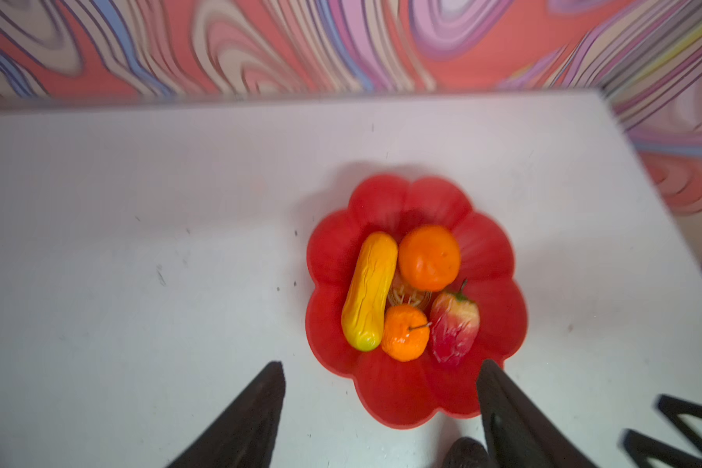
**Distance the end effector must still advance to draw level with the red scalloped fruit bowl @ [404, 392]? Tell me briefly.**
0.104 metres ahead.

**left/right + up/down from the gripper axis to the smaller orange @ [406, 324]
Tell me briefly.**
Move 0.035 metres right and 0.118 metres down.

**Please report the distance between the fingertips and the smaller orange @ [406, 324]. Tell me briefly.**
Close to 0.188 metres.

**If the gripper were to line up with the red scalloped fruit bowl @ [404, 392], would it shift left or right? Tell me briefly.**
Looks like right.

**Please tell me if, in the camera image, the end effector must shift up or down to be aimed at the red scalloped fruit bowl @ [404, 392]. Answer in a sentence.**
Go down to aim at the red scalloped fruit bowl @ [404, 392].

